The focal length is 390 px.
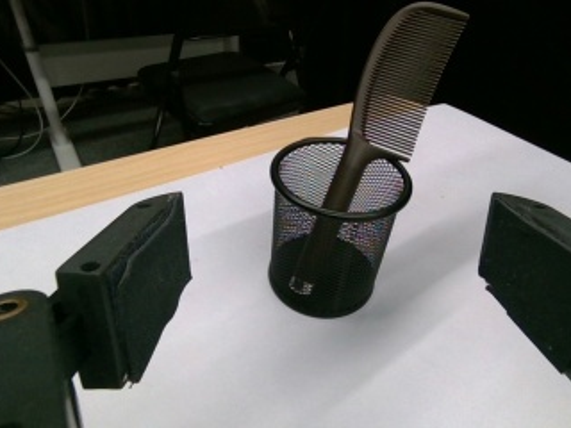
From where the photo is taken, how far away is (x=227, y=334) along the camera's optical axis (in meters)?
0.262

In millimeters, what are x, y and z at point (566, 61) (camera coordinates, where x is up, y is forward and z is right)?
(350, 841, 644)

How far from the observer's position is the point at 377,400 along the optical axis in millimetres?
232

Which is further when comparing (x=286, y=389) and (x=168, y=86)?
(x=168, y=86)

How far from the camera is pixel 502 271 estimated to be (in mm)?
91

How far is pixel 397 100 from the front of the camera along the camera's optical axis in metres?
0.258

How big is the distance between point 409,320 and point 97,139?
1.617 m

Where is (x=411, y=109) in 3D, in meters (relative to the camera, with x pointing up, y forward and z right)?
(0.070, 0.256, 0.085)

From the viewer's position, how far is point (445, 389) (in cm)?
23.9

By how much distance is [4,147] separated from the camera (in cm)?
151.5

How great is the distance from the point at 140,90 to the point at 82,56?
0.590 meters

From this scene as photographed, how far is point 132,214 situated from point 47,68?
62.39 inches

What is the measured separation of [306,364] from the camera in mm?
248

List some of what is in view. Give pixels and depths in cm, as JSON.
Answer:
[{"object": "cup", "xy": [339, 232], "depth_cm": 22.6}]

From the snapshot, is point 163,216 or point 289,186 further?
point 289,186

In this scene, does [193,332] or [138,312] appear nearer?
[138,312]

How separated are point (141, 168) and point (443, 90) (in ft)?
3.256

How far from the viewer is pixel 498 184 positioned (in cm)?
42.6
